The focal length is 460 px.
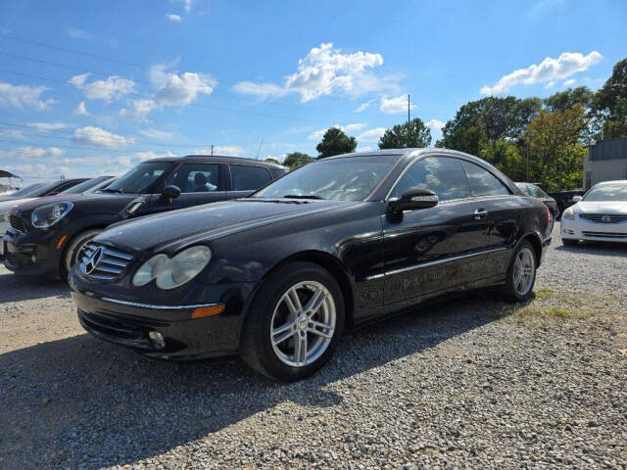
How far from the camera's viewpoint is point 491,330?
12.5 ft

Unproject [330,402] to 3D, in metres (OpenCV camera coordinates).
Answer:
(0.10, 0.94, 2.56)

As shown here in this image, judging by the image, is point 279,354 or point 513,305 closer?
point 279,354

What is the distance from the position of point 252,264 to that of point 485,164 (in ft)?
9.84

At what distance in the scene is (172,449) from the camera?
83.6 inches

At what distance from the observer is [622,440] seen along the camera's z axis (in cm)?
217

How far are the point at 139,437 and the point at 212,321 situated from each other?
0.65 metres

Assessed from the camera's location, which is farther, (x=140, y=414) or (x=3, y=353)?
(x=3, y=353)

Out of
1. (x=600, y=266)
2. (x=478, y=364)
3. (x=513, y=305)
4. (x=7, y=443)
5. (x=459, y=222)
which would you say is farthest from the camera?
(x=600, y=266)

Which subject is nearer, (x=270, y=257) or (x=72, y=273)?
(x=270, y=257)

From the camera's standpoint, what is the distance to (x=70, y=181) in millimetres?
10891

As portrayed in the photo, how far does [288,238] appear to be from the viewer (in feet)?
9.11

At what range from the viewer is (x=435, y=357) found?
3.21 m

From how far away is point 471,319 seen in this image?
4.13 m

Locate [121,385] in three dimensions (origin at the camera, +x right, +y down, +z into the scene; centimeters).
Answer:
(-117, 92, 280)

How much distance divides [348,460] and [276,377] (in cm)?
79

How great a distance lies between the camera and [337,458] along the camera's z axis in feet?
6.72

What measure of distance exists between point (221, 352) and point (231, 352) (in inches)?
2.2

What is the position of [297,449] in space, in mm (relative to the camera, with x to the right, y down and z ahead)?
(-75, 999, 2123)

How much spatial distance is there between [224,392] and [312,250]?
0.99 metres

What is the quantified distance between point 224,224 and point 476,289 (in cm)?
245

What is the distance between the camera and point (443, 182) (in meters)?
3.96

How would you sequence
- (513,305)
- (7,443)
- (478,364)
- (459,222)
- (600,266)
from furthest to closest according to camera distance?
(600,266)
(513,305)
(459,222)
(478,364)
(7,443)
